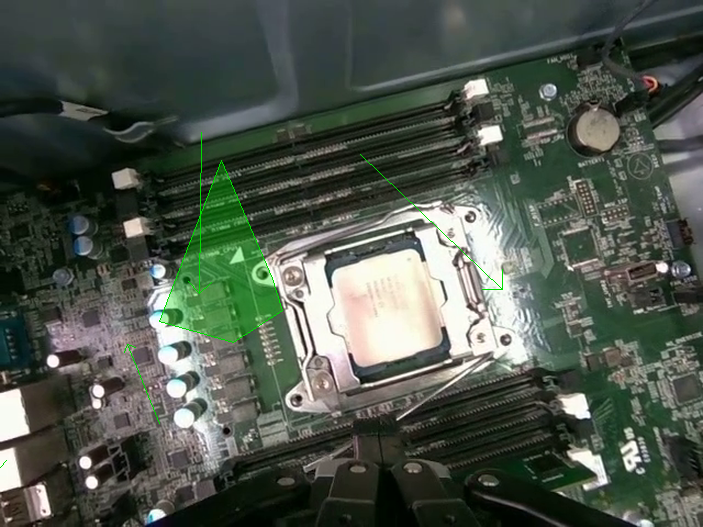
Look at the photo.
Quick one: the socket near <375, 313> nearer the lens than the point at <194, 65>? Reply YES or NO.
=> NO
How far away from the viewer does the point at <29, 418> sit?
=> 154 mm
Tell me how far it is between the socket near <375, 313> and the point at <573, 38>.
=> 152 mm
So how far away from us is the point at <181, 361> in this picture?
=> 185 mm
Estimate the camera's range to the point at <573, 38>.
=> 193 mm
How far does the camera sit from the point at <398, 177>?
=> 193 mm
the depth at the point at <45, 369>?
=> 181 mm
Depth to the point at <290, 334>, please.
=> 187 mm
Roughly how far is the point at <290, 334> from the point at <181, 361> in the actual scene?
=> 48 mm
